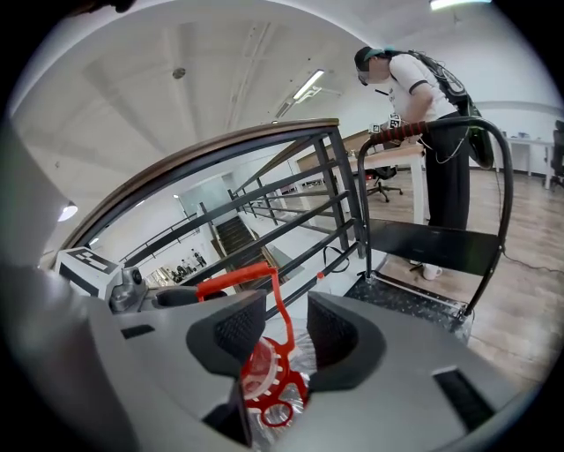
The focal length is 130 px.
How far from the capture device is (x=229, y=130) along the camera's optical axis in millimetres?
4137

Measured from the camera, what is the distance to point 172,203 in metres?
4.824

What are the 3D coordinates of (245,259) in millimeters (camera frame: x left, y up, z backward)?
(1403, -1143, -4616)

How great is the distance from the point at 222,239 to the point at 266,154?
4.402m

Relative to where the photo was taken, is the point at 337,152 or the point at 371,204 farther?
the point at 371,204

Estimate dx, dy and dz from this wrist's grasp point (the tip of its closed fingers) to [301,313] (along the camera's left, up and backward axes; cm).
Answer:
(-10.3, -42.5, -56.1)

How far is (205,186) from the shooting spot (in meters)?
5.477

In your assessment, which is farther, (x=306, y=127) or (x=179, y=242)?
(x=179, y=242)

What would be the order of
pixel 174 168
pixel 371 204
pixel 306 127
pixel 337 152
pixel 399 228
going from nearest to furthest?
pixel 174 168 < pixel 399 228 < pixel 306 127 < pixel 337 152 < pixel 371 204

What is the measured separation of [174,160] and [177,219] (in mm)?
6573

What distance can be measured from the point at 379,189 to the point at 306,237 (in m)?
1.467

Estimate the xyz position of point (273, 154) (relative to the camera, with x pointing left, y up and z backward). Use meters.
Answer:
(0.528, 3.592, -5.975)

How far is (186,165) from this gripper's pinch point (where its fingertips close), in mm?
461

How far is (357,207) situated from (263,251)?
13.799 feet

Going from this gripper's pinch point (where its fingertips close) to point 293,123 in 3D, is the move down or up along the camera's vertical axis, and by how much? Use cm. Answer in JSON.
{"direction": "up", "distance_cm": 49.1}

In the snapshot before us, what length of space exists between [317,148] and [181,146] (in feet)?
18.768

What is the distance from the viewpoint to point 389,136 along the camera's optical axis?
1.020 feet

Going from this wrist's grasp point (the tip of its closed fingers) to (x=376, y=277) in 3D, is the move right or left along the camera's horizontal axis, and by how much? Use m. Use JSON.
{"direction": "right", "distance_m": 0.470}

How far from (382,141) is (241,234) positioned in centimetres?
563.3

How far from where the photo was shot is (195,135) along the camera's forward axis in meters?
3.609

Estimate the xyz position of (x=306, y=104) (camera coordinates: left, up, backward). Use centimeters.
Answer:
(-79.0, 449.7, -380.4)

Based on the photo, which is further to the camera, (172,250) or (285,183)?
(172,250)

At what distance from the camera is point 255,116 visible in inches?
153.24

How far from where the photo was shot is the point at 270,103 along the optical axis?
132.35 inches

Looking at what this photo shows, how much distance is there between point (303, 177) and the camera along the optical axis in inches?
21.86

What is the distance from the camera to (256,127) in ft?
1.361

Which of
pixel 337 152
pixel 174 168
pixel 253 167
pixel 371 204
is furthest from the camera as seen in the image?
pixel 253 167
